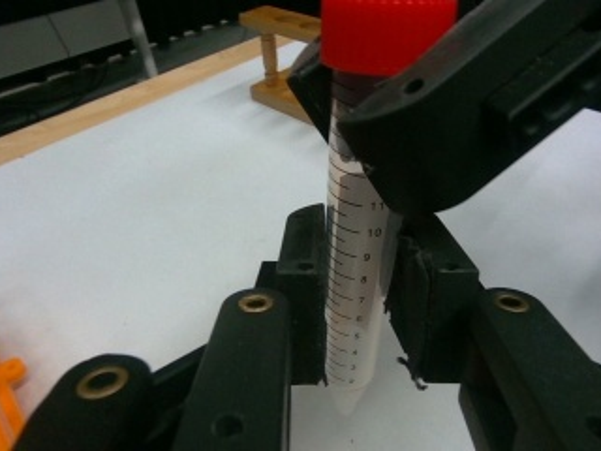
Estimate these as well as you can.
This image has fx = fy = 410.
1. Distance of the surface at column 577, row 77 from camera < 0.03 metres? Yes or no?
no
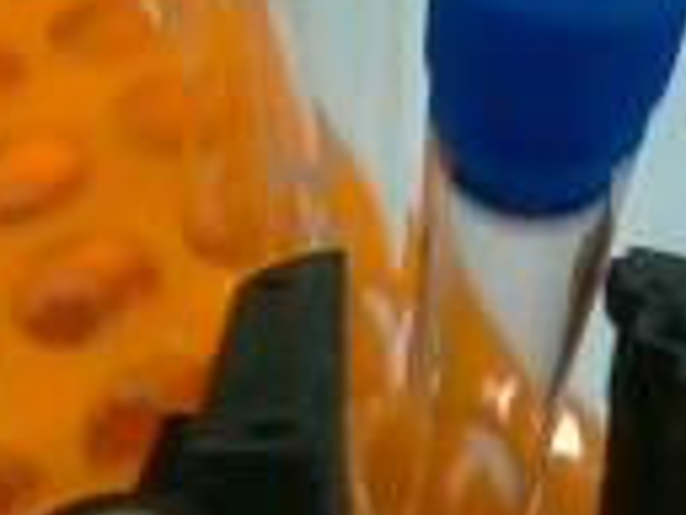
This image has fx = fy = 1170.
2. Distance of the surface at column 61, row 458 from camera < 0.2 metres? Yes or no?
yes
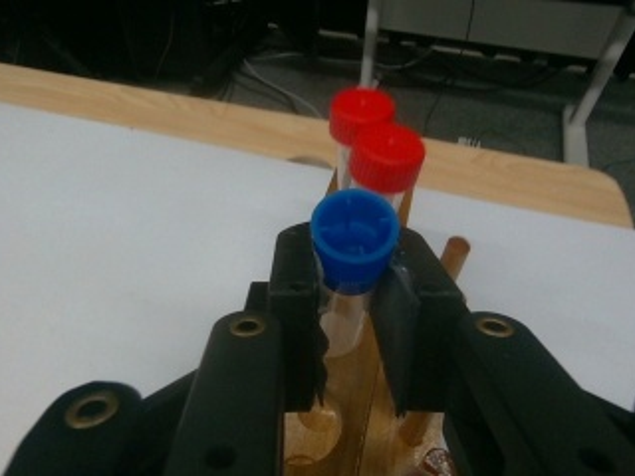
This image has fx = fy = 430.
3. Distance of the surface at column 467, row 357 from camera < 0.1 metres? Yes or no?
yes
